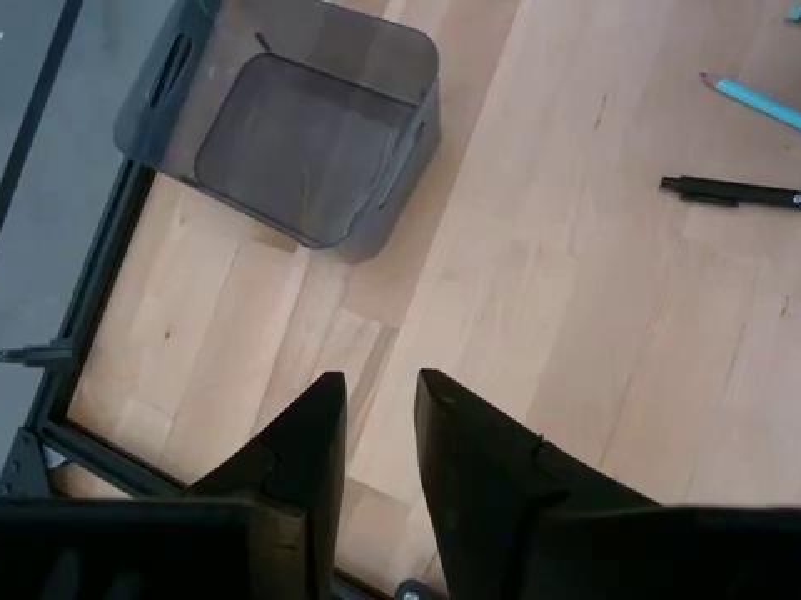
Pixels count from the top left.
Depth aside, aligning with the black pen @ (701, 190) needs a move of 205 mm right and 12 mm up.
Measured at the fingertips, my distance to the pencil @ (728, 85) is 341 mm.
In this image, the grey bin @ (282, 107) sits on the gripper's left.
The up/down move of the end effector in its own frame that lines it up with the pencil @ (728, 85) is 70 mm up.
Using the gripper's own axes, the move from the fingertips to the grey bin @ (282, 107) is 48 mm left, 57 mm up and 346 mm forward.
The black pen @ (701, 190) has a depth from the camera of 311 mm.
